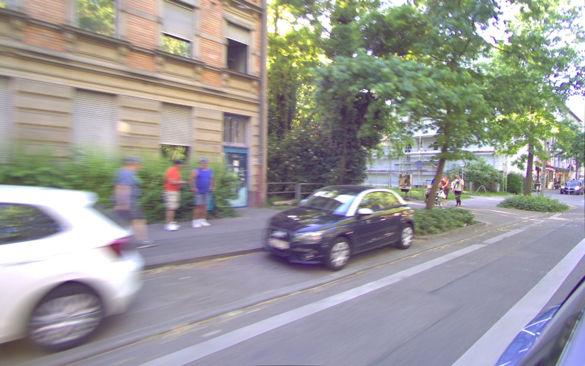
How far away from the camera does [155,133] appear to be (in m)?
9.65

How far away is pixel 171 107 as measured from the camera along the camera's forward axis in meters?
10.2

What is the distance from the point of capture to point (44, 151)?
689 centimetres

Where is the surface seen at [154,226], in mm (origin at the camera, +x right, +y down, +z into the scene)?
(-3425, 1164, 7729)

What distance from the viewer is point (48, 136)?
684 centimetres

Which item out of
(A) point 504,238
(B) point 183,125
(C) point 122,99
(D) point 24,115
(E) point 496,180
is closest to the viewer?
(D) point 24,115

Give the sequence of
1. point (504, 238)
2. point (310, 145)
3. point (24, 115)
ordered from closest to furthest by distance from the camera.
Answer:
point (24, 115) < point (504, 238) < point (310, 145)

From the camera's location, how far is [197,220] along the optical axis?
8140mm

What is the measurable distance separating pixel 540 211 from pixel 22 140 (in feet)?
67.1

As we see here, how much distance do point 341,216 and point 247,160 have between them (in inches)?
288

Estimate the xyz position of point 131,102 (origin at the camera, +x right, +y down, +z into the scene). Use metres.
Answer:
(-4.76, -2.23, 9.17)

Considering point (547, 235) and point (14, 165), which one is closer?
point (14, 165)

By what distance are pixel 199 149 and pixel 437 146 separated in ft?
27.0

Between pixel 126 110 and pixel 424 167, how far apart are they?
3395cm

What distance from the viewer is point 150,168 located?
8.23 metres

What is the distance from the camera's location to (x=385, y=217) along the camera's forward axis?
634 centimetres

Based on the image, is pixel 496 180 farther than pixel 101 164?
Yes

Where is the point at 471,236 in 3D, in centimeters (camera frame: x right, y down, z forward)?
(533, 159, 880)

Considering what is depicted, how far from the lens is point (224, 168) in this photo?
10.0 metres

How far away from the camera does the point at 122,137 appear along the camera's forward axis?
29.6ft

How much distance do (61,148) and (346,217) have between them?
7.70 metres

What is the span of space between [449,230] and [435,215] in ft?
2.46

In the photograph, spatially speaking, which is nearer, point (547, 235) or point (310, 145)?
point (547, 235)
